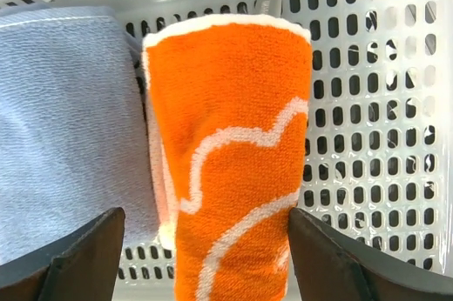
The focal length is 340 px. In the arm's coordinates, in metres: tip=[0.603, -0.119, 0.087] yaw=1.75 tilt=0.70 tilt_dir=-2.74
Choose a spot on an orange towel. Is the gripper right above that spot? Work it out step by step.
Orange towel: pixel (227, 76)
Where the gripper would land: (205, 216)
Offset right in the image ≈ 0.011 m
Offset up in the image ≈ 0.058 m
Image right, in the arm's axes = (cos(yaw), sin(yaw)) = (cos(1.75), sin(1.75)) = (-0.178, 0.984)
Image up, in the arm's axes = (-sin(yaw), cos(yaw)) = (-0.984, -0.178)
Move = offset right × image right + offset up × image up = 0.011 × (-0.178, 0.984) + 0.058 × (-0.984, -0.178) = (-0.059, 0.000) m
Goal = tip + move = (0.603, -0.119) + (-0.059, 0.000) = (0.544, -0.119) m
Distance to move = √((-0.059)² + 0.000²) = 0.059 m
Lined up (within 0.02 m)? 0.059 ≥ 0.02, so no
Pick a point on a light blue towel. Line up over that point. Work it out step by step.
Light blue towel: pixel (40, 76)
Where the gripper would land: (205, 216)
Offset right in the image ≈ -0.080 m
Offset up in the image ≈ 0.061 m
Image right, in the arm's axes = (cos(yaw), sin(yaw)) = (cos(1.75), sin(1.75)) = (-0.178, 0.984)
Image up, in the arm's axes = (-sin(yaw), cos(yaw)) = (-0.984, -0.178)
Move = offset right × image right + offset up × image up = -0.080 × (-0.178, 0.984) + 0.061 × (-0.984, -0.178) = (-0.046, -0.090) m
Goal = tip + move = (0.603, -0.119) + (-0.046, -0.090) = (0.557, -0.209) m
Distance to move = √((-0.046)² + (-0.090)²) = 0.101 m
Lined up already (within 0.02 m)? 0.101 ≥ 0.02, so no
